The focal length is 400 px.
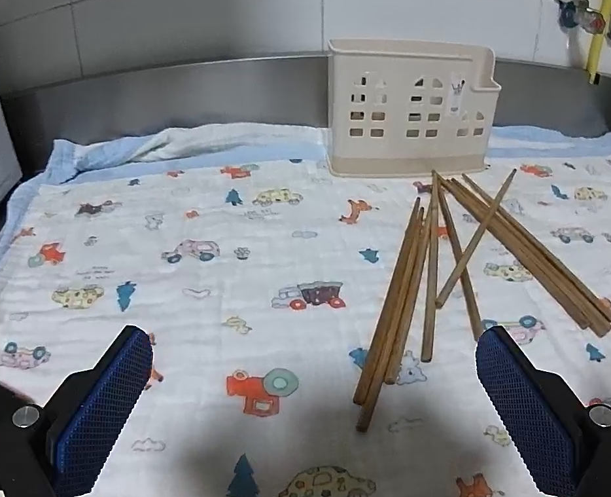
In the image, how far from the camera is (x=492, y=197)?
40.5cm

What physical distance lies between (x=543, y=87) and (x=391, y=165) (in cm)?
31.4

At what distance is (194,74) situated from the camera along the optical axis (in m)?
0.452

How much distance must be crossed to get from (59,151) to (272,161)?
0.301 m

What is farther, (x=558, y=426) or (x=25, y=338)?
(x=25, y=338)

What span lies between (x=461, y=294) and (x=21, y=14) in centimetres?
62.4

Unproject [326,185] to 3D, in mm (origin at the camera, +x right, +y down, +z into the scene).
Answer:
(23, -67, 428)

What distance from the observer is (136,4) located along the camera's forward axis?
0.406m

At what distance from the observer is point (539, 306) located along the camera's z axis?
28.6 cm

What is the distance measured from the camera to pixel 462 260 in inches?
12.43

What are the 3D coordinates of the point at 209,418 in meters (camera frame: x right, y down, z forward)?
(-0.058, 0.105, 0.226)

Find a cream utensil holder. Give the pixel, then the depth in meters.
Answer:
(411, 107), 0.388 meters

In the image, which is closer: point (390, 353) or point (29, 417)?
point (29, 417)

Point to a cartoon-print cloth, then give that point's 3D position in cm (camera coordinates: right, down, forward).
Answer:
[205, 291], at (-7.8, 3.4, 31.0)

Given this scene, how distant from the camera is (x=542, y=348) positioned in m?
0.254

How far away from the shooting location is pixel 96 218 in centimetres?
38.7

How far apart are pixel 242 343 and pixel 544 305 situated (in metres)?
0.238

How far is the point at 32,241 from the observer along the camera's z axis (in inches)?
14.08

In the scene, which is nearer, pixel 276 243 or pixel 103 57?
pixel 276 243
